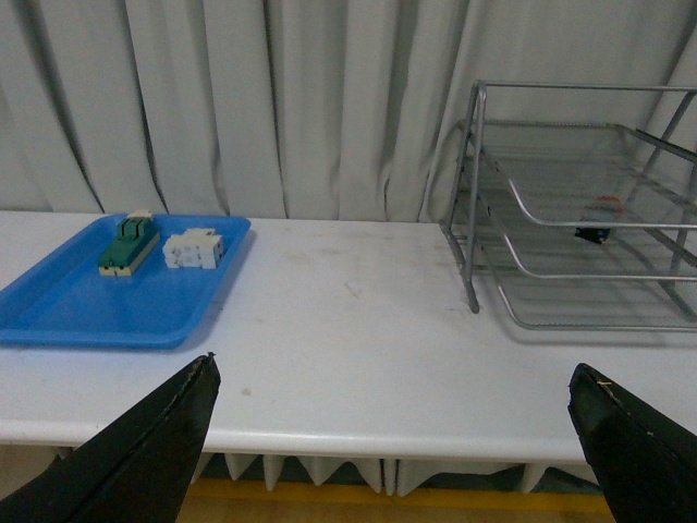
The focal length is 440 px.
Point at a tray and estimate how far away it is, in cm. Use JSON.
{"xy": [109, 300], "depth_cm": 57.3}
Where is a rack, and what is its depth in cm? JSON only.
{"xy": [476, 196], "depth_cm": 55.2}
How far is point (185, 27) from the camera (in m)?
0.603
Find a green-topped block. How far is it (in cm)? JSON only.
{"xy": [129, 245], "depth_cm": 63.9}
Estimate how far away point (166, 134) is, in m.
0.698
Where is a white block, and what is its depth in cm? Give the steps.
Position in the image: (194, 248)
Endpoints: (163, 247), (222, 249)
Apparent size = √((222 − 163)² + (249 − 247)²) = 59 px
Real size ≈ 8.3 cm
Distance from the camera = focal length × real size ÷ apparent size = 440 × 8.3 ÷ 59 = 61.9 cm
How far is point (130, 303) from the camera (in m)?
0.566
